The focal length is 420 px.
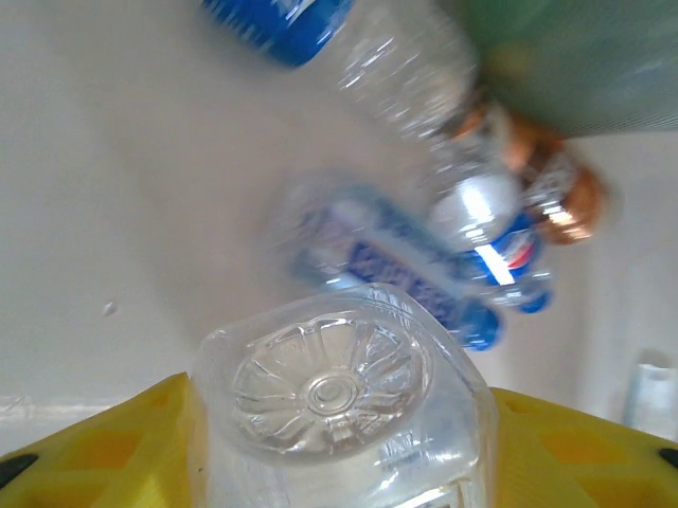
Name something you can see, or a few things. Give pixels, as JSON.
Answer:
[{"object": "clear bottle", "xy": [334, 397]}]

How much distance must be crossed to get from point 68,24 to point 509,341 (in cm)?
34.7

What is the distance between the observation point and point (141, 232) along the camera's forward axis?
18.8cm

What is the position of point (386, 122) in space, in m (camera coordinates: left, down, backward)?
(-0.028, -0.080, -0.253)

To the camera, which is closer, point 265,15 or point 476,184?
point 265,15

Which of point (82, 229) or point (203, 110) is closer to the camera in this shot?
point (82, 229)

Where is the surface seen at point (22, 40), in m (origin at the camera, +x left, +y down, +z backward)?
(0.122, -0.082, -0.159)

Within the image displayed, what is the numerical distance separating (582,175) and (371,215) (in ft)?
0.550

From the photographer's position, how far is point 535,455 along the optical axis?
0.205 feet

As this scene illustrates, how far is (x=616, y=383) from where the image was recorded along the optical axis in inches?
17.90

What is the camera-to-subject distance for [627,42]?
0.195 meters

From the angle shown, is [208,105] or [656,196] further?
[656,196]

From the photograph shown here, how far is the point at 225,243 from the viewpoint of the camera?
0.209 m

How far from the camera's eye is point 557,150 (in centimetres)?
25.9

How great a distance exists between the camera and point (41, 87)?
163 millimetres

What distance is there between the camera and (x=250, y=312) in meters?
0.220

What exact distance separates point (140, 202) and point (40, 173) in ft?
0.125

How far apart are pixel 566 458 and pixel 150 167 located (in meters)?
0.186
